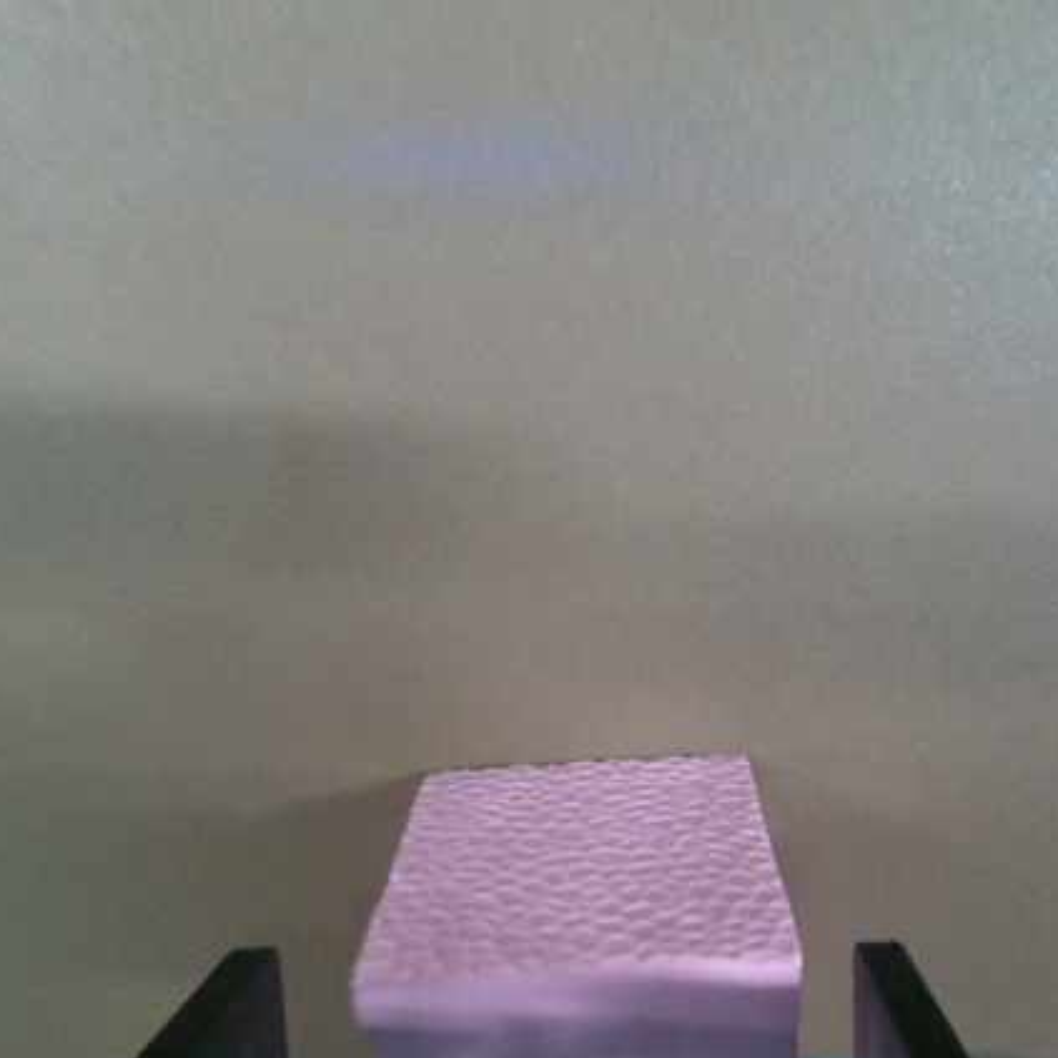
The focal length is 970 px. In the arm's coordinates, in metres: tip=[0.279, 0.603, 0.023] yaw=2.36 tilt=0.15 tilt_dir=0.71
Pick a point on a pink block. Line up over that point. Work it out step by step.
Pink block: at (575, 989)
Going straight down, the gripper lands at: (571, 958)
Error right in the image ~ 0.004 m
Error up in the image ~ 0.020 m (as if seen from straight overhead; perspective puts the point's pixel below the landing spot)
Image right, in the arm's axes = (cos(yaw), sin(yaw)) = (cos(2.36), sin(2.36)) = (-0.710, 0.704)
Image up, in the arm's axes = (-sin(yaw), cos(yaw)) = (-0.704, -0.710)
Move = error right * image right + error up * image up = 0.004 * (-0.710, 0.704) + 0.020 * (-0.704, -0.710) = (-0.017, -0.011) m
New position = tip + move = (0.279, 0.603) + (-0.017, -0.011) = (0.262, 0.592) m
Length of the move = sqrt((-0.017)**2 + (-0.011)**2) = 0.02025 m
Already lined up (within 0.02 m)? 0.02025 >= 0.02, so no
